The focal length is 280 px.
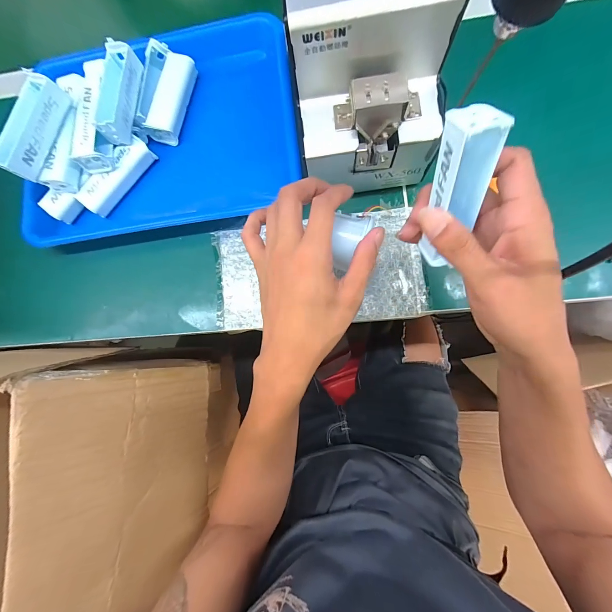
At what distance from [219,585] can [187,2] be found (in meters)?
1.57

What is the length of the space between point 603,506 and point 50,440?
18.70 inches

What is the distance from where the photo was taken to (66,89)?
1.127 feet

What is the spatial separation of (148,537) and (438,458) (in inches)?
15.19

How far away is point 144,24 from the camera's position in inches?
37.79

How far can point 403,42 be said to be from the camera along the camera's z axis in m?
0.23

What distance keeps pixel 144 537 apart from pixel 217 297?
0.797ft

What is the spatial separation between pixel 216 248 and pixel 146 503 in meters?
0.27

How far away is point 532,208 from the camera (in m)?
0.17

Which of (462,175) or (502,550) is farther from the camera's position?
(502,550)

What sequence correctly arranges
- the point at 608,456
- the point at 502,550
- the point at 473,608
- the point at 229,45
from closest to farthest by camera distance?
the point at 473,608
the point at 229,45
the point at 502,550
the point at 608,456

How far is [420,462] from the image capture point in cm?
40.8

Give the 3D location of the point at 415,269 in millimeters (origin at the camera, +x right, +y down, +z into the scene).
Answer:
(118, -39, 305)

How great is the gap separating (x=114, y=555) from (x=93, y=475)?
7.3cm

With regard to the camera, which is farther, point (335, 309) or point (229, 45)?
point (229, 45)

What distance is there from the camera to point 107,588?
0.787 ft

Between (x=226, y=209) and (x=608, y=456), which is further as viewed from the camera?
(x=608, y=456)

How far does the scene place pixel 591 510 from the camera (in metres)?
0.24

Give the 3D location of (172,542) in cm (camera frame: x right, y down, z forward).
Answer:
(-13.7, 24.2, 28.8)

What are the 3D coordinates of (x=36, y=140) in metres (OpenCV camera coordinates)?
(-0.276, -0.169, 0.289)

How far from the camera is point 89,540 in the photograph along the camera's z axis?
0.789ft

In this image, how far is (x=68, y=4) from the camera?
780mm

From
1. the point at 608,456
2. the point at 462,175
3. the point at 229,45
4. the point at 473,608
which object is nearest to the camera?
the point at 462,175
